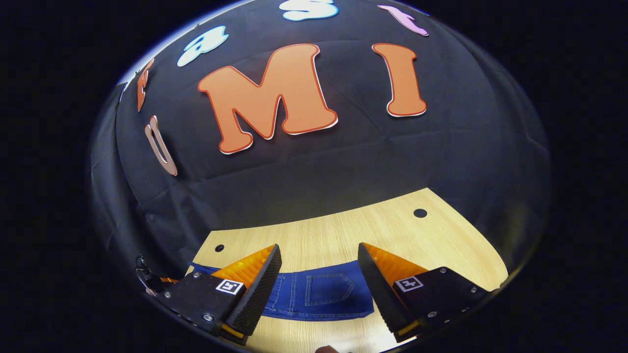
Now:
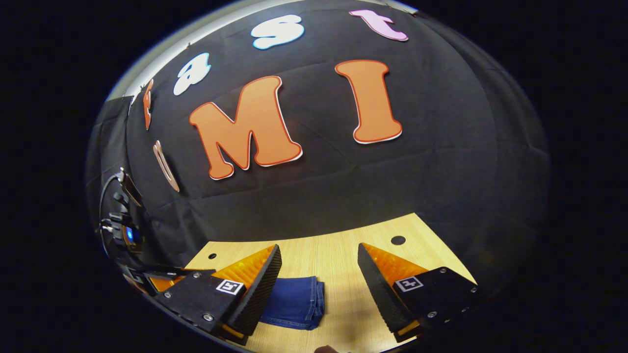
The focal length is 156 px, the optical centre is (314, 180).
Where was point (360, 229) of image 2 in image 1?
[381, 204]
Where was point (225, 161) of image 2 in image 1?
[242, 130]
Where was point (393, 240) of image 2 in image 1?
[416, 213]
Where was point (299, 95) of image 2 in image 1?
[337, 63]
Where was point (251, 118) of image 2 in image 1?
[281, 82]
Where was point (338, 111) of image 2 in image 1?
[374, 84]
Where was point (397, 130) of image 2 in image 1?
[423, 107]
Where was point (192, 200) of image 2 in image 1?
[193, 183]
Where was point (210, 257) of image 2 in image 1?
[217, 249]
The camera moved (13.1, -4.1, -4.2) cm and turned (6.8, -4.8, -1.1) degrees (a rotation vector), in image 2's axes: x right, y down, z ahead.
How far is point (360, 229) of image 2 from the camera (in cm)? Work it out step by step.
Match in image 1: (381, 204)
Lens distortion: too large to triangulate
Depth ≈ 60.7 cm
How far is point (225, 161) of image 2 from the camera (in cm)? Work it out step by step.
Match in image 1: (242, 130)
Lens distortion: too large to triangulate
Depth ≈ 45.0 cm
